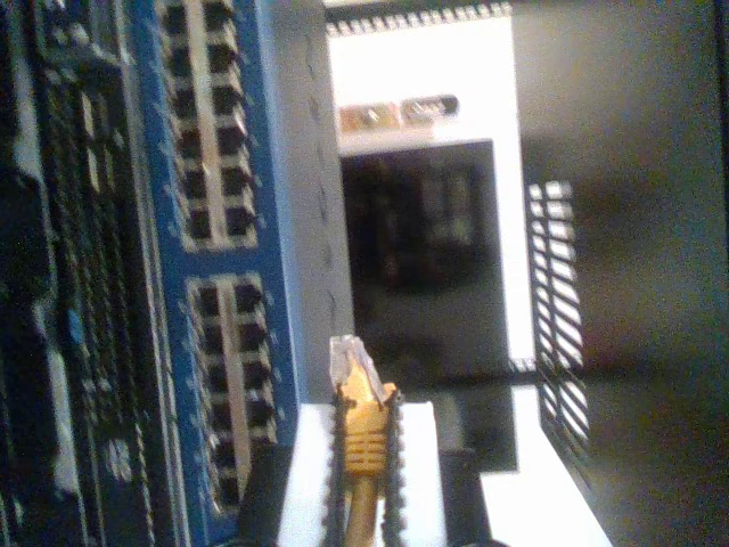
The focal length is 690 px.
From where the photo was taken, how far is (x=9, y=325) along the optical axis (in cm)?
23.9

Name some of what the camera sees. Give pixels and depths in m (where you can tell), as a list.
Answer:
- cable (365, 438)
- blue switch (229, 262): 0.249 m

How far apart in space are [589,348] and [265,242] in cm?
28.1

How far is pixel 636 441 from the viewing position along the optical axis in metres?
0.381

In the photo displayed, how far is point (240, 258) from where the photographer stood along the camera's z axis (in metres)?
0.249

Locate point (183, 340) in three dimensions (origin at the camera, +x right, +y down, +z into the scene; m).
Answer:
(-0.068, 0.025, 0.251)

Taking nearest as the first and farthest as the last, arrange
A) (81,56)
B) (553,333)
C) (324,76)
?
(81,56)
(324,76)
(553,333)

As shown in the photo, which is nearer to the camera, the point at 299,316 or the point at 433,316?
the point at 299,316

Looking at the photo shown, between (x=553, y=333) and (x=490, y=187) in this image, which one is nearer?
(x=553, y=333)

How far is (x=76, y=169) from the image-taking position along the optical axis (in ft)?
0.782

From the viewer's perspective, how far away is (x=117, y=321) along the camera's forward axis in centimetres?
24.0

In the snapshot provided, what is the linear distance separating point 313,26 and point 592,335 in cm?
25.4

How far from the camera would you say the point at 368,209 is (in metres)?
0.758

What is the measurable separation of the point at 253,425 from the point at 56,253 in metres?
0.091

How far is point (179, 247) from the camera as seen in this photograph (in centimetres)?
24.8

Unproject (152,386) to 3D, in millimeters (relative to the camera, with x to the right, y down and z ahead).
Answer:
(-77, 40, 242)

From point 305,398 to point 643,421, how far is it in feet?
0.658

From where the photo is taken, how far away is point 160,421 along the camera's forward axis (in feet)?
0.801
